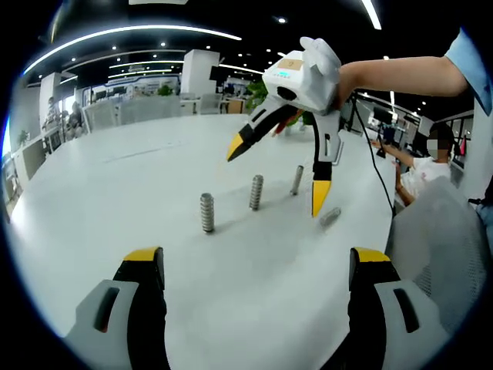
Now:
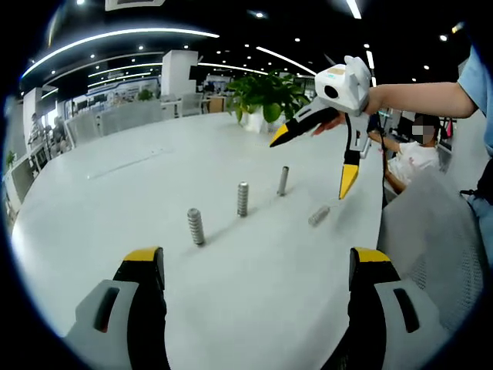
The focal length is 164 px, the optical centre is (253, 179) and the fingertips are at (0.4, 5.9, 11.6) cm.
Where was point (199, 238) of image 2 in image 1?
[209, 225]
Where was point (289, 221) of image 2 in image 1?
[299, 219]
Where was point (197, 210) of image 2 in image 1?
[211, 196]
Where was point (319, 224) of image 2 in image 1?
[329, 226]
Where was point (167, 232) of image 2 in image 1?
[175, 220]
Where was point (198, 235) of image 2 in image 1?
[208, 221]
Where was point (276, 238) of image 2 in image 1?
[286, 233]
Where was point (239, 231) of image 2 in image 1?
[249, 224]
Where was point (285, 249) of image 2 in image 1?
[293, 245]
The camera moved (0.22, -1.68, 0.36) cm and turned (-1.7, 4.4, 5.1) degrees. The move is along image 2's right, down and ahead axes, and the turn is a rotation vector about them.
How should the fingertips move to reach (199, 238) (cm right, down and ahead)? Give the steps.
Same point in image 1: (209, 225)
Lens distortion: too large to triangulate
Depth ≈ 18.5 cm
Right of the camera ≈ -6.7 cm
Down from the camera ≈ 7.3 cm
From the fingertips = (right, down, depth) − fingertips = (-6.7, 7.3, 18.5) − (0.4, 5.9, 11.6) = (-7.1, 1.4, 6.9) cm
Is that point where the fingertips would close? no
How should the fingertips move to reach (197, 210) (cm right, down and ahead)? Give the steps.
Same point in image 1: (211, 196)
Lens distortion: too large to triangulate
Depth ≈ 16.9 cm
Right of the camera ≈ -6.1 cm
Down from the camera ≈ 3.4 cm
From the fingertips = (right, down, depth) − fingertips = (-6.1, 3.4, 16.9) − (0.4, 5.9, 11.6) = (-6.5, -2.5, 5.3) cm
Is that point where the fingertips would close? no
